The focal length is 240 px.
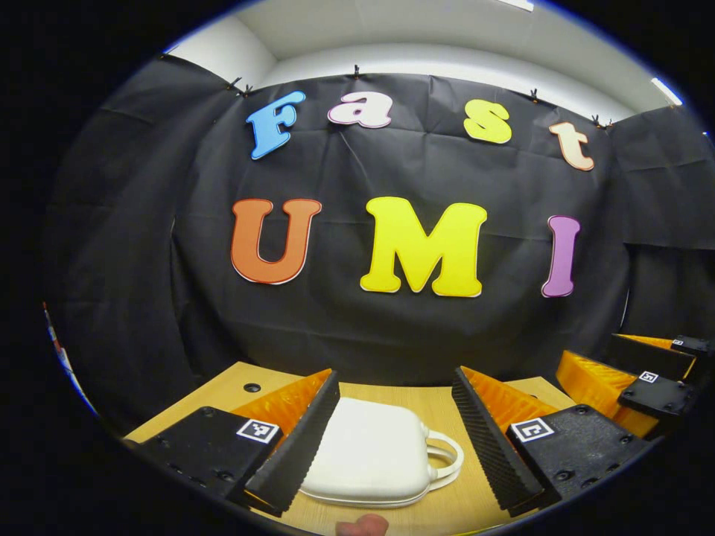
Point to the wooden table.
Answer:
(440, 406)

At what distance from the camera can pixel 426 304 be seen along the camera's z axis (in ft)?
1.95

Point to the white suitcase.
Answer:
(373, 458)

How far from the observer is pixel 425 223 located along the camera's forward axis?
600 millimetres

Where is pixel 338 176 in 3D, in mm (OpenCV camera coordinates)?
(-64, -298, 640)

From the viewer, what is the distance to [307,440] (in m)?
0.07

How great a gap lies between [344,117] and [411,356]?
34.61 inches

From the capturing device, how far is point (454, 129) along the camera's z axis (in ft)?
1.92

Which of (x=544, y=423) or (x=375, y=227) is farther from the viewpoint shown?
(x=375, y=227)

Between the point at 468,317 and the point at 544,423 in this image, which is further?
the point at 468,317

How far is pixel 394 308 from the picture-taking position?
605 millimetres

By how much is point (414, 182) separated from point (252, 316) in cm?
65.6

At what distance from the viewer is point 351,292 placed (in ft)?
2.05

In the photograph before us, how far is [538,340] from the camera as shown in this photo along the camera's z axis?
54.9cm

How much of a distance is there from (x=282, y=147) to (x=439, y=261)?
652 mm

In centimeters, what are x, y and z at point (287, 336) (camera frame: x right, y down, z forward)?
(-21.3, 22.5, 65.7)

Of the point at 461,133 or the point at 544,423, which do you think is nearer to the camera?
the point at 544,423

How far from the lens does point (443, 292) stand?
58.9 cm

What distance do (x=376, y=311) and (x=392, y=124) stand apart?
0.65m
